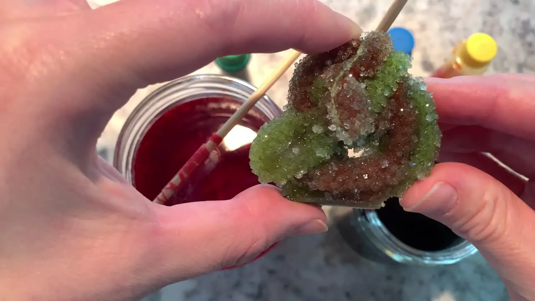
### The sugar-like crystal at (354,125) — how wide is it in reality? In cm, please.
~6.3 centimeters.

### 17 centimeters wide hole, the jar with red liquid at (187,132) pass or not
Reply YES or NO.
YES.

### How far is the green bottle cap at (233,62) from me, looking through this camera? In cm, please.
~26.7 centimeters.

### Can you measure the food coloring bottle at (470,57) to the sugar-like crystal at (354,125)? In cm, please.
~11.9 centimeters.

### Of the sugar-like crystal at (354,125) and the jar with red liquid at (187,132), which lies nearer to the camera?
The sugar-like crystal.

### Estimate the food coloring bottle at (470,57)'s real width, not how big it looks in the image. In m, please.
~0.019 meters.

